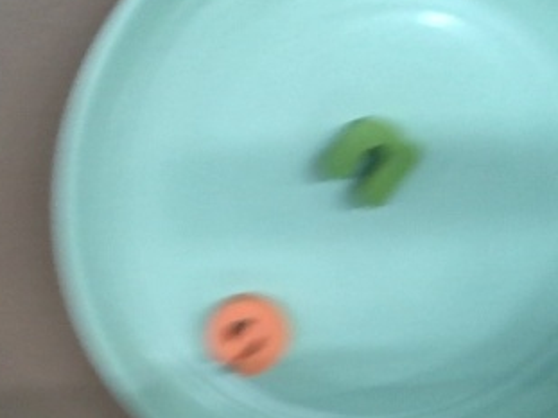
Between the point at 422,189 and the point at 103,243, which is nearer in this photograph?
the point at 103,243

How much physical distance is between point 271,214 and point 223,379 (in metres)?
0.058

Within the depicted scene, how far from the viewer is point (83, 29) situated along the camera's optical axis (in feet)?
0.684

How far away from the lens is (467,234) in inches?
9.07

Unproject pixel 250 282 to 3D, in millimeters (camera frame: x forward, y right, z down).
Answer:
(226, -10, 24)

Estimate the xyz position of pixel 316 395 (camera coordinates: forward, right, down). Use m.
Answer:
(0.236, 0.012, 0.063)

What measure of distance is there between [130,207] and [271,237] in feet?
0.152

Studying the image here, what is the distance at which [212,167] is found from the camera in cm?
21.6

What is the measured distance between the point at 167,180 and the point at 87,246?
32 millimetres

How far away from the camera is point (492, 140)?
22.4 cm

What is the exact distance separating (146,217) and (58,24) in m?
0.065

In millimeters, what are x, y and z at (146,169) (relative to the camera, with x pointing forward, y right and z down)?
(209, -41, -12)

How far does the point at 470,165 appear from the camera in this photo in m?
0.225

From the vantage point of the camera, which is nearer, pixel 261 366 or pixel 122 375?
pixel 122 375

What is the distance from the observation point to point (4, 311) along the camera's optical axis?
225 millimetres

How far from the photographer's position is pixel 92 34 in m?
0.209

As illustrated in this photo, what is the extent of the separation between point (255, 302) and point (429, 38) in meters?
0.098

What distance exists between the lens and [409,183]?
0.737 ft

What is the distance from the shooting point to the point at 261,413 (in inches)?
9.13

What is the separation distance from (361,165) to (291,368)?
71 millimetres
